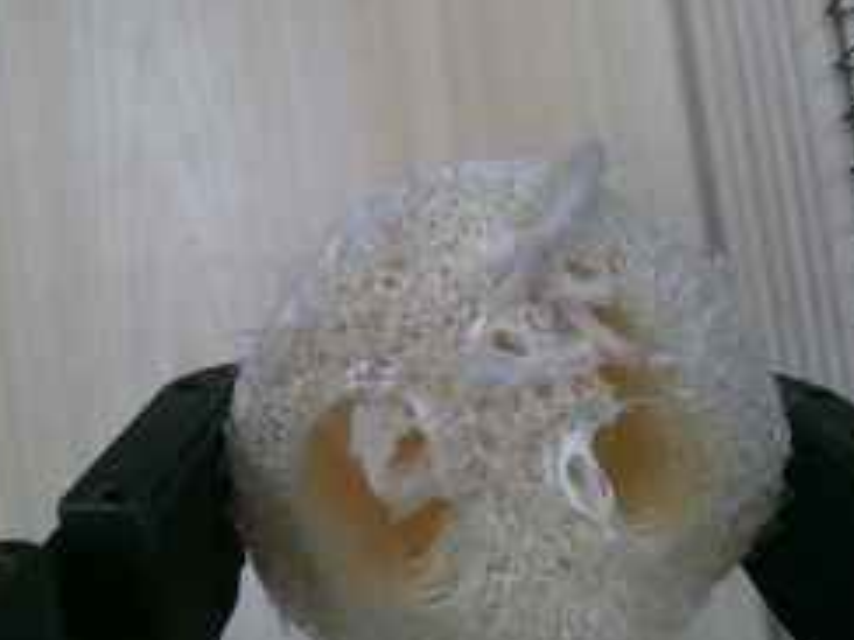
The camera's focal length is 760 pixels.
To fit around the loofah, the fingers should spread 5.3 cm.
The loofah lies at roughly 7.2 cm from the camera.
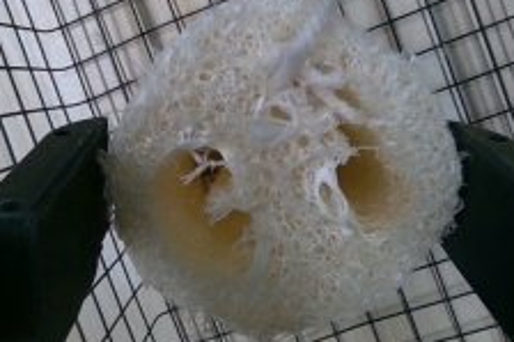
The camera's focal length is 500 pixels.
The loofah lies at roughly 7.2 cm from the camera.
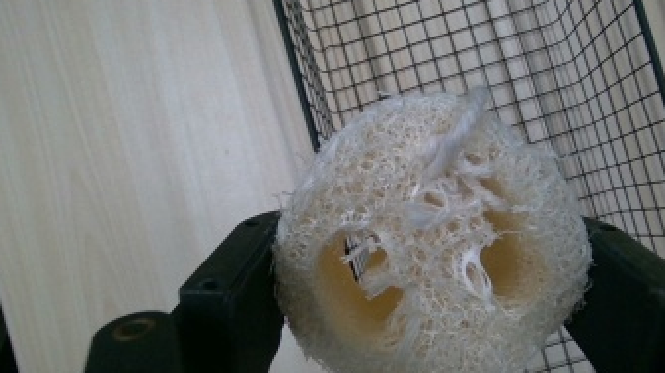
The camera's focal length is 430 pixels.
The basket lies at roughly 25.3 cm from the camera.
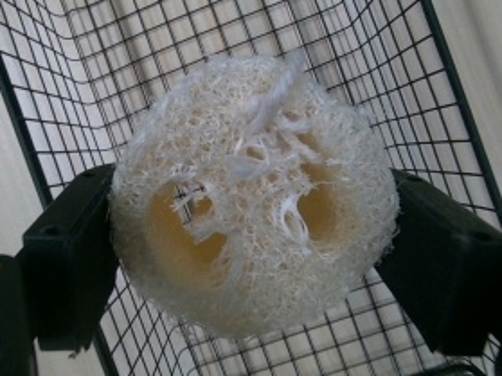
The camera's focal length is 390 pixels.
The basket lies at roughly 21.5 cm from the camera.
